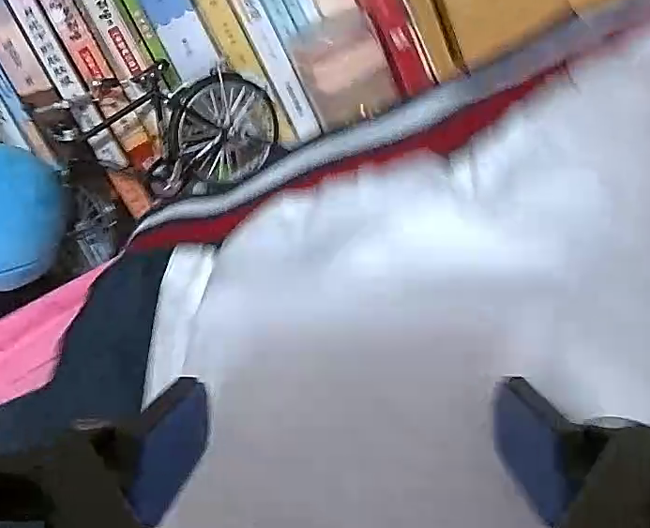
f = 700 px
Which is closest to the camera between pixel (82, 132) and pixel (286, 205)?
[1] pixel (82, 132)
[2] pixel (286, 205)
2
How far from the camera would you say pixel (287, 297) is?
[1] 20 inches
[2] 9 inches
2
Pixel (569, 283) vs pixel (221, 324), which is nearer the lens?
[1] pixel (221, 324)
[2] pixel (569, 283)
2
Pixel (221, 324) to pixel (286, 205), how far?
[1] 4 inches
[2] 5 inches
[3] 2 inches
3
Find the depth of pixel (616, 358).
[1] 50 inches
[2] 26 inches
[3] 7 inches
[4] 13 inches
3
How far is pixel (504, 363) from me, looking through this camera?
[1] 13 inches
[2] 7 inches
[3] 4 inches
2
